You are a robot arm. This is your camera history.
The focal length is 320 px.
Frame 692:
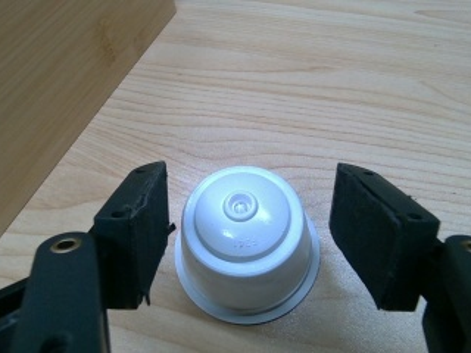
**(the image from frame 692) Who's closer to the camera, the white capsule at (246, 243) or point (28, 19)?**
The white capsule at (246, 243).

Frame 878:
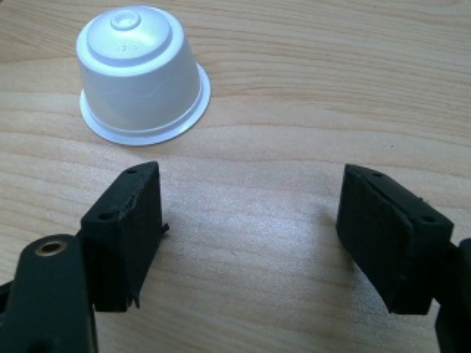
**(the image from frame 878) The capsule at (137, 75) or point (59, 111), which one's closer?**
The capsule at (137, 75).

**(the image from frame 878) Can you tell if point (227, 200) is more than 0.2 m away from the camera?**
No.

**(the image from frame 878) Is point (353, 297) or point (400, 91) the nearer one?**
Point (353, 297).

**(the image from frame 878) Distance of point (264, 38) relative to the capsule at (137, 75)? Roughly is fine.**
~0.08 m.

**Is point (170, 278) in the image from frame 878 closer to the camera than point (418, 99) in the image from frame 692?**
Yes.

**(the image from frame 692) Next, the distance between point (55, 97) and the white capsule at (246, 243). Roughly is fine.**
~0.11 m.

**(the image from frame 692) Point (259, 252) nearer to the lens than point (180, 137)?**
Yes.

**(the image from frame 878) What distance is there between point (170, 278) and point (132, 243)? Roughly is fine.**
~0.04 m.

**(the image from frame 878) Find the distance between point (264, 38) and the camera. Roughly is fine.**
~0.15 m.

